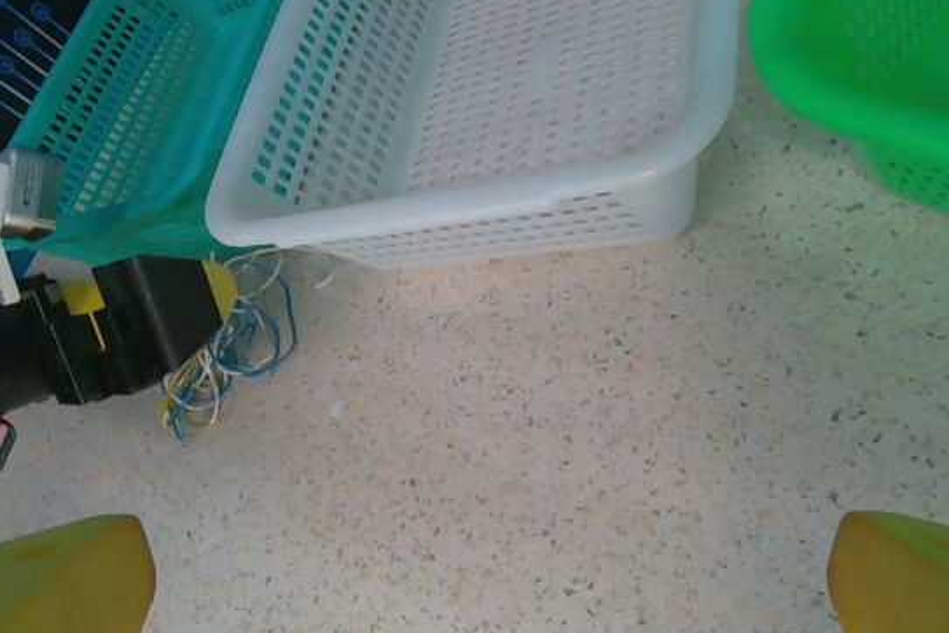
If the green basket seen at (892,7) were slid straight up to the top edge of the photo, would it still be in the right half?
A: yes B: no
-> A
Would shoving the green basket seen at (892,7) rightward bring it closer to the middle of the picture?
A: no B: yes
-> A
